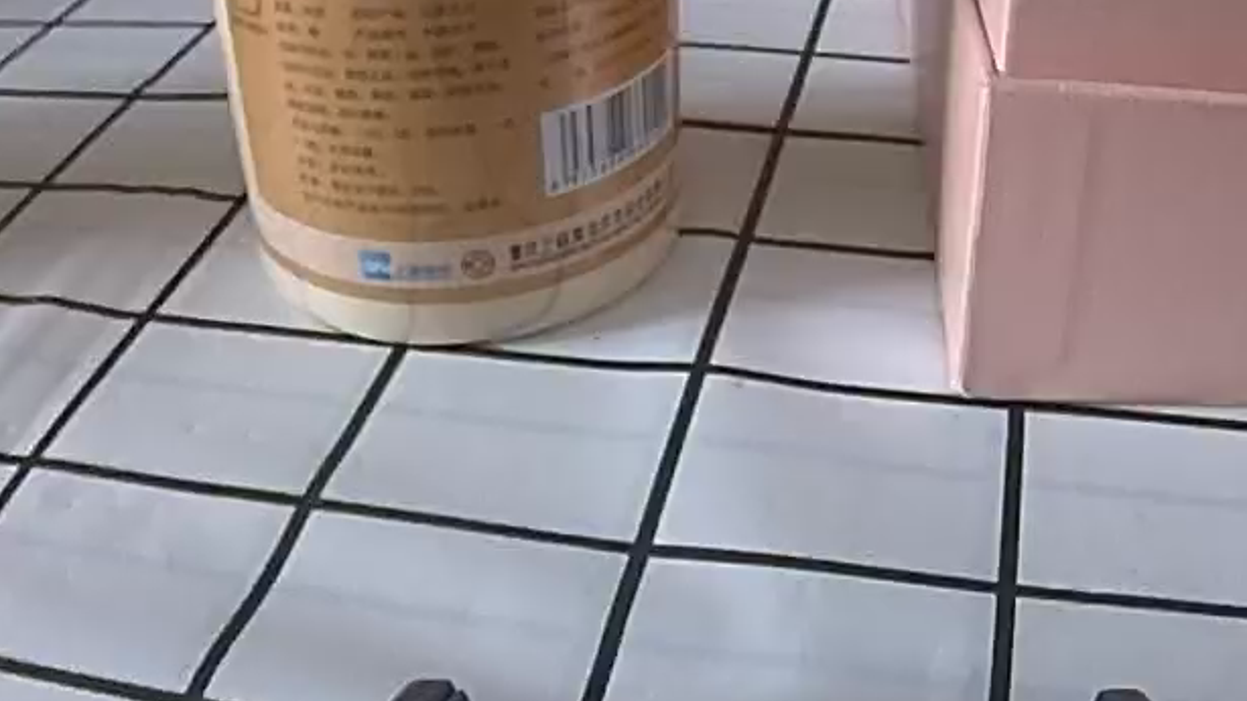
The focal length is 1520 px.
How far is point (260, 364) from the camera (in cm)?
22.8
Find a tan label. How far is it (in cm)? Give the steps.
Pixel: (453, 118)
Endpoints: (237, 100), (672, 61)
Size in the image = sqrt((672 - 237)**2 + (100 - 61)**2) = 437 px
Physical size ~ 6.6 cm
Distance from the camera = focal length * physical size / size in the image = 1520 * 6.6 / 437 = 23.0 cm
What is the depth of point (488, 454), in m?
0.211
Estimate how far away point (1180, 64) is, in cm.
18.9
